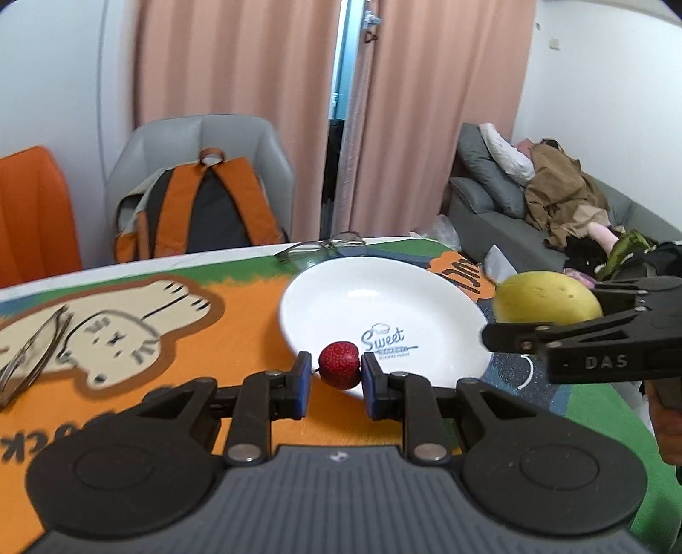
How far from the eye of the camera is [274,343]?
292 mm

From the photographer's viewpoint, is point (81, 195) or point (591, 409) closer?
point (591, 409)

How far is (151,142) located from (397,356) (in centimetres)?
72.7

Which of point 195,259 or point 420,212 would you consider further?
point 420,212

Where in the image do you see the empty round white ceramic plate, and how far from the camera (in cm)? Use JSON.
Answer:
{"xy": [324, 298], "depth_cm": 32.3}

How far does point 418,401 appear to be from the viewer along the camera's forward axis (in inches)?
3.38

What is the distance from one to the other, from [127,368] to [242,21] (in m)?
1.395

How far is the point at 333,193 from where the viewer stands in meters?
1.704

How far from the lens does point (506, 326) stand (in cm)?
16.2

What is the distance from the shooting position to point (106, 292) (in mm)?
311

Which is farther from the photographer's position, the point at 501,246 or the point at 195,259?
the point at 501,246

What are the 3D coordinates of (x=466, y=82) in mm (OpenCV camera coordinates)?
(801, -1250, 1550)

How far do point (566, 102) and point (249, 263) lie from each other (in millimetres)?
2560

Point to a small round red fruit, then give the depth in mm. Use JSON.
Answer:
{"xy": [340, 365], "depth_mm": 144}

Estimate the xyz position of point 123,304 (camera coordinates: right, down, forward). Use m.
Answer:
(-0.242, 0.023, 0.301)

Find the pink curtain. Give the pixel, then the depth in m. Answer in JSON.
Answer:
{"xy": [239, 56], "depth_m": 1.040}

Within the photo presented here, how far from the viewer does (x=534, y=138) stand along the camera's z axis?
77.30 inches

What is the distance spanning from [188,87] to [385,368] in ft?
4.417

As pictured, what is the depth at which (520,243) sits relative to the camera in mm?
1496

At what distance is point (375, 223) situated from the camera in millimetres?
1849

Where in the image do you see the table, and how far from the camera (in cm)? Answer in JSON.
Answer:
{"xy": [239, 324], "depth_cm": 30.7}
